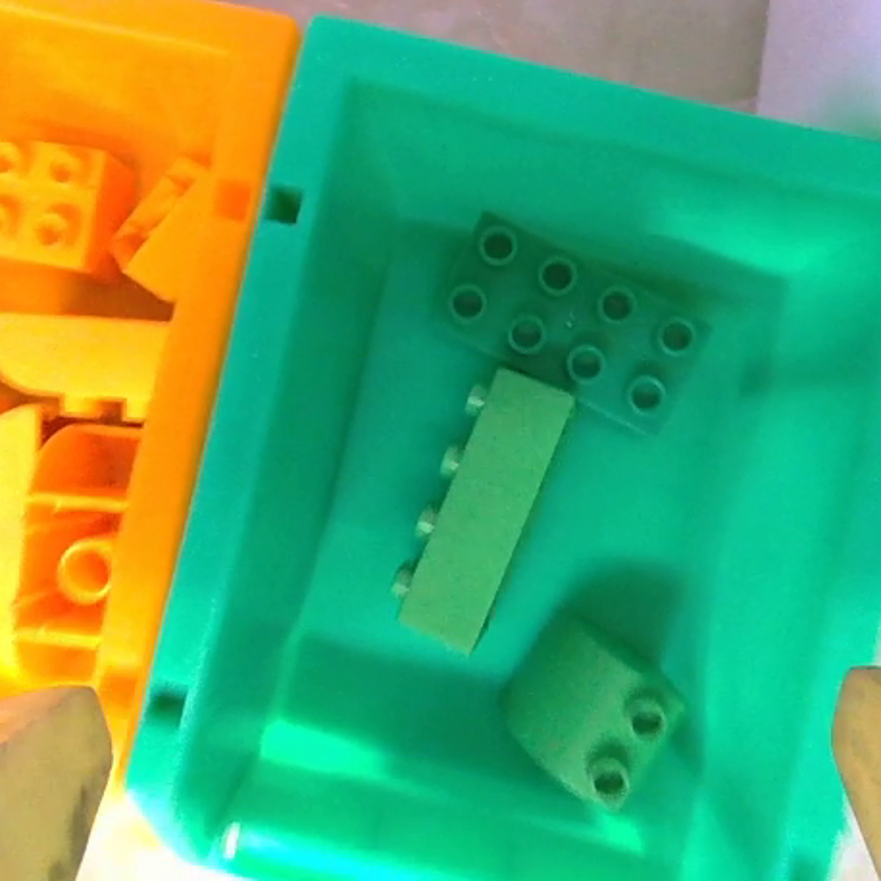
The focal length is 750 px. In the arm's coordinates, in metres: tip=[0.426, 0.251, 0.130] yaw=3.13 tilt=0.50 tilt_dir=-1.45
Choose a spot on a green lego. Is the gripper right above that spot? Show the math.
Green lego: at (447, 591)
Spot straight below the gripper: (492, 602)
Gap right in the picture ≈ -0.011 m
Gap up in the picture ≈ 0.003 m
Picture right, in the arm's axes = (cos(yaw), sin(yaw)) = (cos(3.13), sin(3.13)) = (-1.000, 0.012)
Picture up, in the arm's axes = (-sin(yaw), cos(yaw)) = (-0.012, -1.000)
Move = gap right × picture right + gap up × picture up = -0.011 × (-1.000, 0.012) + 0.003 × (-0.012, -1.000) = (0.011, -0.003) m
Goal = tip + move = (0.426, 0.251) + (0.011, -0.003) = (0.437, 0.248) m
Distance to move = √(0.011² + (-0.003)²) = 0.011 m
Lined up (within 0.02 m)? 0.011 < 0.02, so yes
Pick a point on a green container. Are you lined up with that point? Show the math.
Green container: at (320, 741)
Spot straight below the gripper: (492, 602)
Gap right in the picture ≈ -0.049 m
Gap up in the picture ≈ -0.042 m
Picture right, in the arm's axes = (cos(yaw), sin(yaw)) = (cos(3.13), sin(3.13)) = (-1.000, 0.012)
Picture up, in the arm's axes = (-sin(yaw), cos(yaw)) = (-0.012, -1.000)
Move = gap right × picture right + gap up × picture up = -0.049 × (-1.000, 0.012) + (-0.042) × (-0.012, -1.000) = (0.050, 0.041) m
Goal = tip + move = (0.426, 0.251) + (0.050, 0.041) = (0.476, 0.292) m
Distance to move = √(0.050² + 0.041²) = 0.065 m
Lined up (within 0.02 m)? 0.065 ≥ 0.02, so no
